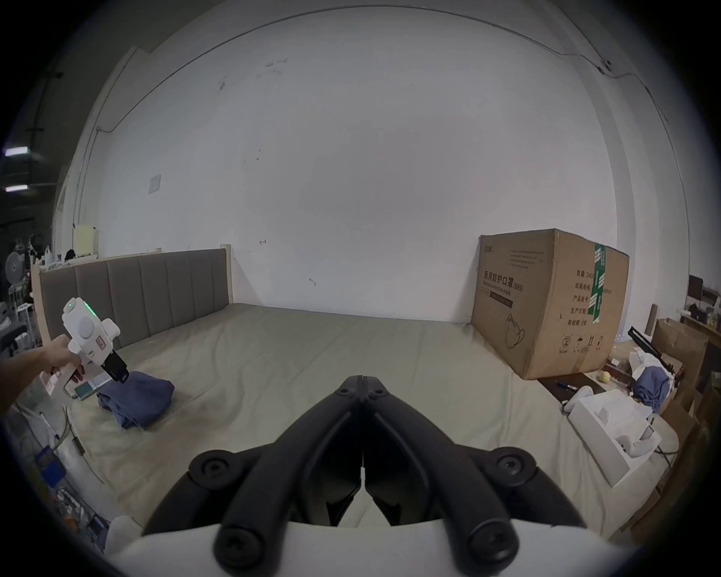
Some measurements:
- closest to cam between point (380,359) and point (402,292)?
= point (380,359)
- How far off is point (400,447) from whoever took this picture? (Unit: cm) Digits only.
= 5.8
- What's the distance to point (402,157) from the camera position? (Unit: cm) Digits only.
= 102.8
